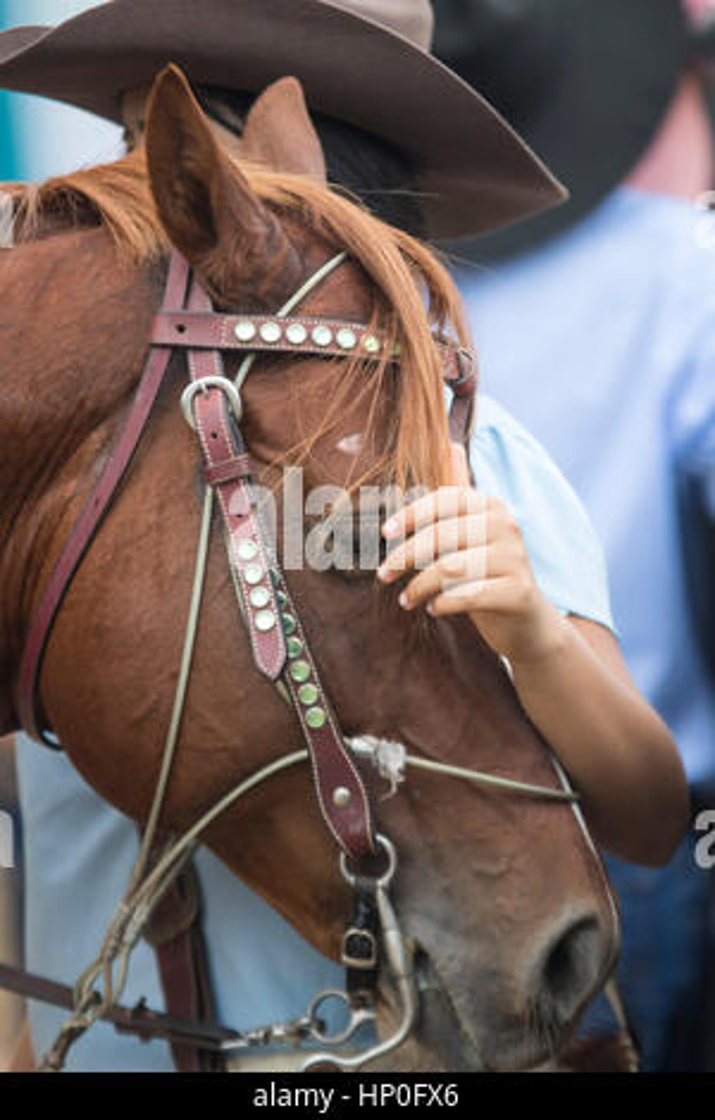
[request] Need depth of the leather strap at pixel [275, 606] from the camera. (in centimeters) Just the number.
[reply] 121
[request] How far off is point [72, 635] from whoever took this picture in centimeters? Just the number.
[reply] 126
[request] From this vantage point, how far off is point [306, 32] in centimeters? Just the number.
[reply] 148
[request] How far off is point [227, 554] from whoever took this picture in centimeters? Just the number.
[reply] 122
[request] What distance is point [577, 756] from the camera at in centimeters? Just the number.
[reply] 128
[request] Distance between the leather strap at pixel [275, 606] and point [227, 554] please
(in centimeters) Just the number.
[reply] 5
[request] Find the distance between point [72, 635] and point [577, 756]. (in centimeters) Just the number.
[reply] 36
